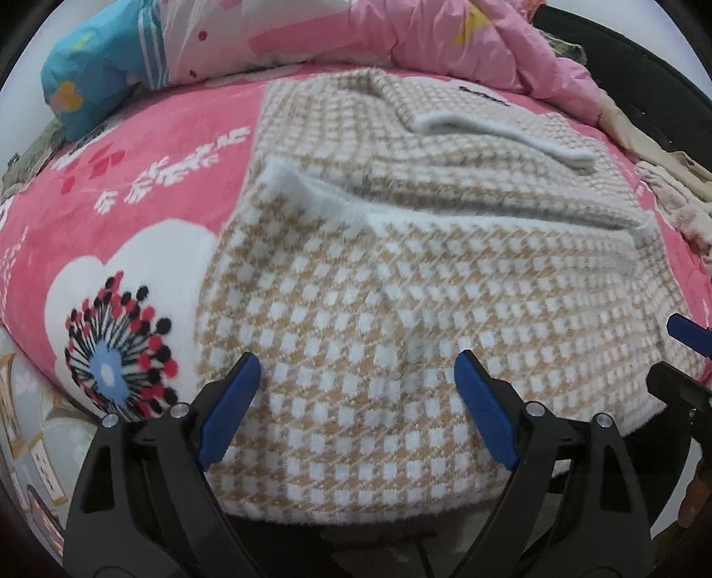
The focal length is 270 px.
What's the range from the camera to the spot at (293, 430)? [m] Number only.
0.106
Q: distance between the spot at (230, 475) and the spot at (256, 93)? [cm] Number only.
42.7
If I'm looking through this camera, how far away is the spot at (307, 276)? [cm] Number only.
13.1
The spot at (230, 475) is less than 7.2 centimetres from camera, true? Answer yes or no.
no
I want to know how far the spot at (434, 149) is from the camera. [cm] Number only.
17.5
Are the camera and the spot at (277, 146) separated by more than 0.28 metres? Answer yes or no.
no
